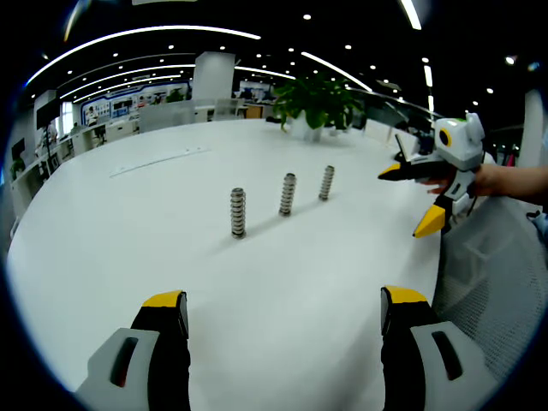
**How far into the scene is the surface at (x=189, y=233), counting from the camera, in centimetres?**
19.8cm

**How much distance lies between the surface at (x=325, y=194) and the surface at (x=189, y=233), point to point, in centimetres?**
21.6cm

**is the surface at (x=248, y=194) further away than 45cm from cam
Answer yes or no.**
No

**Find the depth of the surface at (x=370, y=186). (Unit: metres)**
0.388m

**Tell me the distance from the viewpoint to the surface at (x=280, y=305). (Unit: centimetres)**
14.0cm

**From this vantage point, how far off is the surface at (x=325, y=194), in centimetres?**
29.5cm

